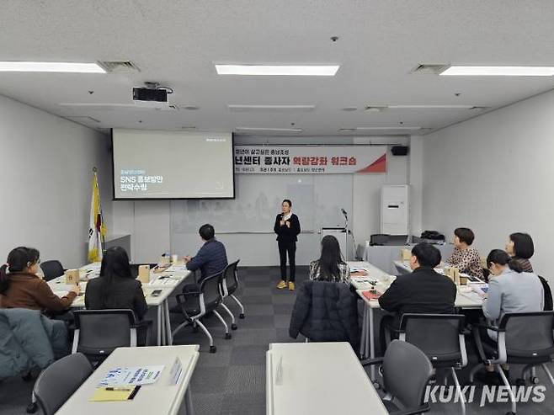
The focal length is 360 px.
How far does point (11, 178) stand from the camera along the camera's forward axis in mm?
4488

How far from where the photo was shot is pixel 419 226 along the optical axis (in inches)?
310

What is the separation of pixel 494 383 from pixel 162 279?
3305 mm

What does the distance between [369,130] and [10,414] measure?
653 centimetres

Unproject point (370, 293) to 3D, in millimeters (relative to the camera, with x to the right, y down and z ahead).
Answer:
(859, 793, 3336)

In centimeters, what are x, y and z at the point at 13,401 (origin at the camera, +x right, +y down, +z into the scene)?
(-213, 156, 291)

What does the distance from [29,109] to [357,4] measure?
465cm

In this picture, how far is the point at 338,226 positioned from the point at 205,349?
15.5ft

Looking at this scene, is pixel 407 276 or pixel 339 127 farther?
pixel 339 127

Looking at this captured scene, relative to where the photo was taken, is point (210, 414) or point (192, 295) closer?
point (210, 414)

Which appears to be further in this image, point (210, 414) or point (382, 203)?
point (382, 203)

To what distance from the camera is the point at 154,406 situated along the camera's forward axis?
1.63 metres

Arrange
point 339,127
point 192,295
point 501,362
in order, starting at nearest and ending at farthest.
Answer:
point 501,362, point 192,295, point 339,127

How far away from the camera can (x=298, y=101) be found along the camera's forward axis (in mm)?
4660

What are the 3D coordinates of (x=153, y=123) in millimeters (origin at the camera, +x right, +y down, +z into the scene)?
(-2123, -1449, 6215)

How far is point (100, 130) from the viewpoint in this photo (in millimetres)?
7031

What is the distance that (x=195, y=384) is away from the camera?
10.4 ft

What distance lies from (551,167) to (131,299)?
15.7 feet

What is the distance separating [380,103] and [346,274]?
8.99ft

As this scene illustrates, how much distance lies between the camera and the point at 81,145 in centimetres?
633

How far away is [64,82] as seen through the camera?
3.82 m

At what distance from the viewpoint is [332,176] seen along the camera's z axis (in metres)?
7.89

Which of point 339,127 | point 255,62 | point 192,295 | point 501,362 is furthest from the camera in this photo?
point 339,127
